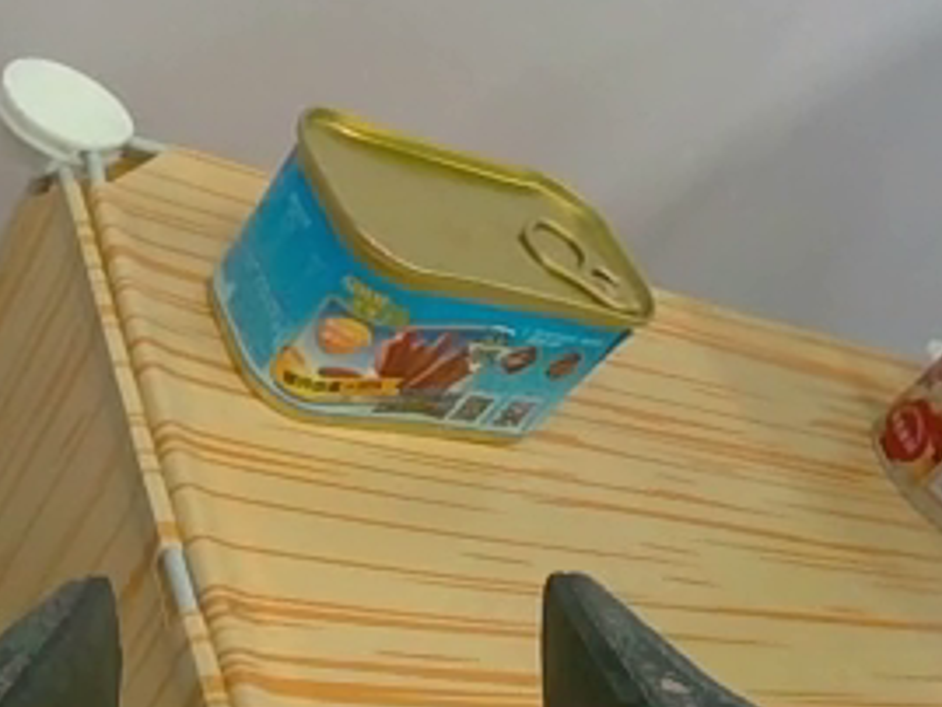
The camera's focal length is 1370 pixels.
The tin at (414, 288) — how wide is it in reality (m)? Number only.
0.096
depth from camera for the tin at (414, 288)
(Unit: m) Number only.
0.292
